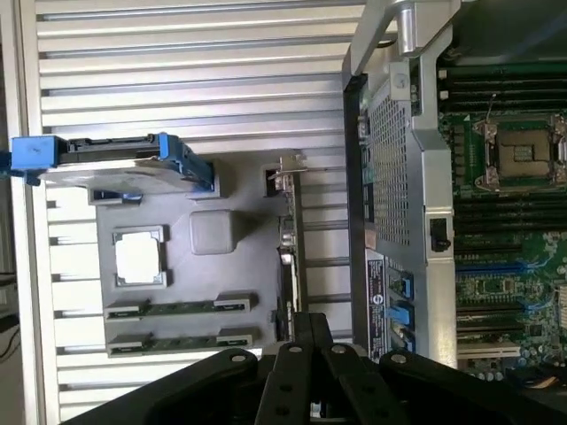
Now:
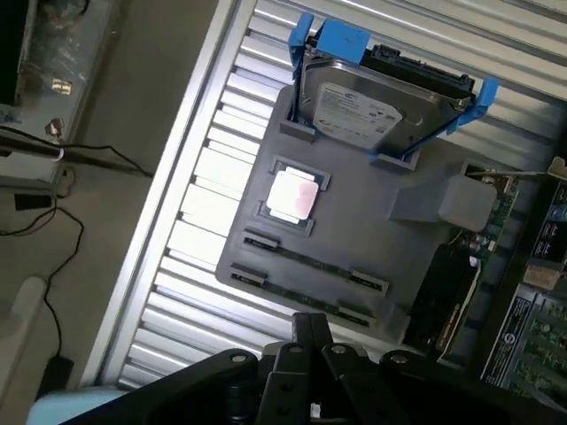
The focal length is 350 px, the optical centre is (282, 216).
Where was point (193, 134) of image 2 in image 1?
[38, 238]
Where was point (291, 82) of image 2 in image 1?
hidden
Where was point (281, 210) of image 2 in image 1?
[133, 275]
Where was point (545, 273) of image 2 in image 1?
[371, 235]
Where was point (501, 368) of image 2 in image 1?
[383, 328]
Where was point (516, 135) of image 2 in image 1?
[313, 118]
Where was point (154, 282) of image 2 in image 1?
[59, 383]
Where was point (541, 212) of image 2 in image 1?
[357, 177]
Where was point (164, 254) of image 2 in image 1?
[57, 354]
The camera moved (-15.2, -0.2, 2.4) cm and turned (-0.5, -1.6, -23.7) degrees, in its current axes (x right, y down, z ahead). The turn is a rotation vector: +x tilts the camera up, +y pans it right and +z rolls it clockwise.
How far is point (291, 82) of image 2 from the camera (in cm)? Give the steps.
Match in image 1: hidden, so can't triangulate
Depth ≈ 35.3 cm
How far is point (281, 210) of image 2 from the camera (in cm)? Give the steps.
Match in image 1: (133, 275)
Lens distortion: small
Corrected for the turn = (133, 275) rotated by (0.5, 1.6, 23.7) degrees = (134, 209)
Parallax in x = 134 − 281 = -147 px
Pixels from centre = 134 − 282 = -148 px
Depth = (focal length × move right − pixels from centre × move ahead) ÷ parallax = (350 × (-15.2) − (-148) × 2.4) ÷ (-147) = (-5320 − (-355.2)) ÷ (-147) = -4964.8 ÷ (-147) = 33.8 cm
